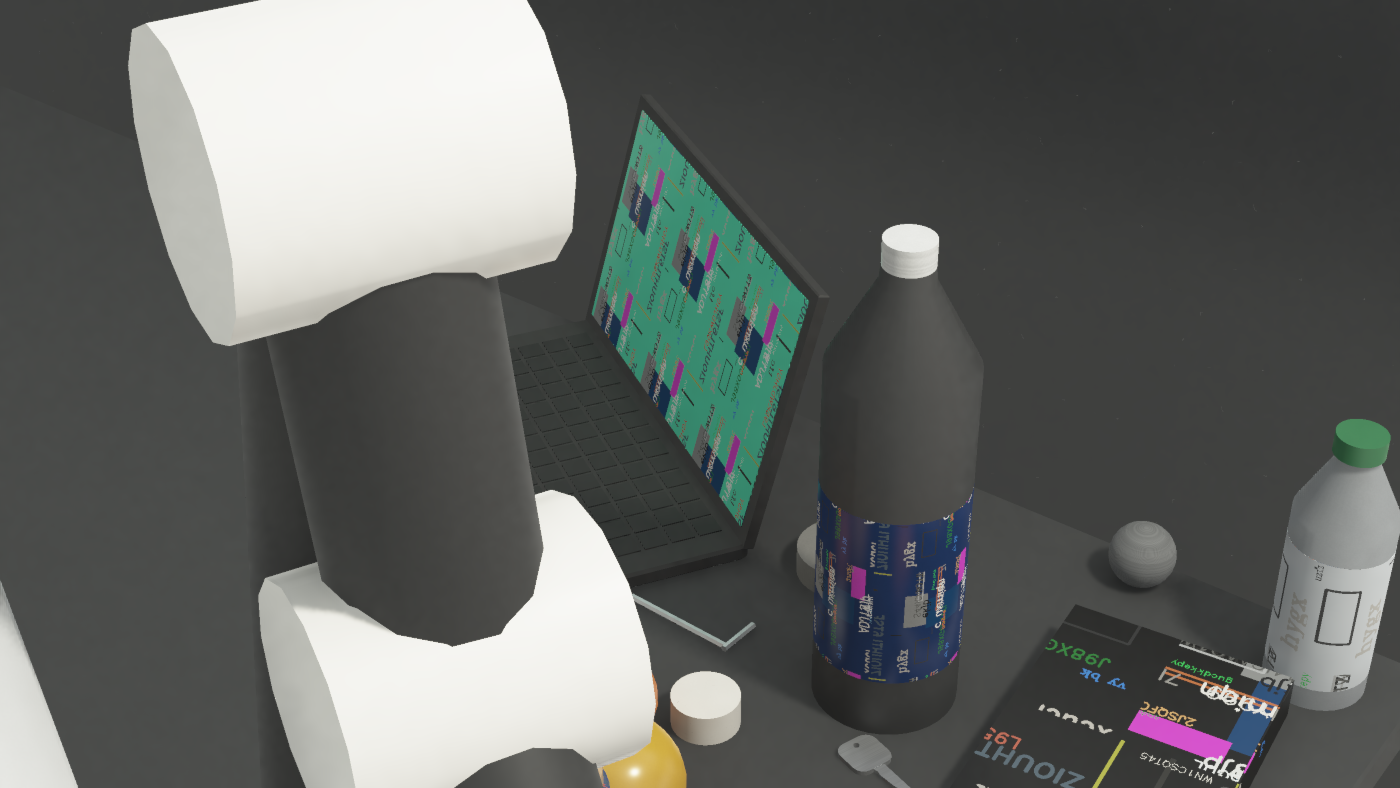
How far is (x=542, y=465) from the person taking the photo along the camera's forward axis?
4.852 ft

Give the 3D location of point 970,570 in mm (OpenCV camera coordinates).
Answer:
(176, 115, 1402)

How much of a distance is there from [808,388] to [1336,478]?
73.2 centimetres

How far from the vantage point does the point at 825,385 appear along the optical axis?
1.18 m

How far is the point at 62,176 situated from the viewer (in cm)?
185.5

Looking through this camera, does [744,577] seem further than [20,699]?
Yes

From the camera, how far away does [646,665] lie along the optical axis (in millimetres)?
716

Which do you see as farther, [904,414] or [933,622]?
[933,622]

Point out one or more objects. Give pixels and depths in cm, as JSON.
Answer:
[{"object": "hex key", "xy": [693, 628], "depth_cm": 134.8}, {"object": "cap", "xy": [705, 708], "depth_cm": 126.2}]

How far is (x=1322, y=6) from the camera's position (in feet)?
4.73

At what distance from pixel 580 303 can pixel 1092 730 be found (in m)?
0.91

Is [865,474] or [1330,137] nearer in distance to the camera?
[865,474]

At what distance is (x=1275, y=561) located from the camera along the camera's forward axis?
65.90 inches

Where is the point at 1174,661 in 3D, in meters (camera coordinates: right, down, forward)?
(0.282, 0.159, 1.284)

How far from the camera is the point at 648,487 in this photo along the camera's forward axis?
1457mm

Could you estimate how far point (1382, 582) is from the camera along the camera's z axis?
4.085 ft

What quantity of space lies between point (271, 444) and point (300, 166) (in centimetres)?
13.7

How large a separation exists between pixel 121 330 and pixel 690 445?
18.71 inches
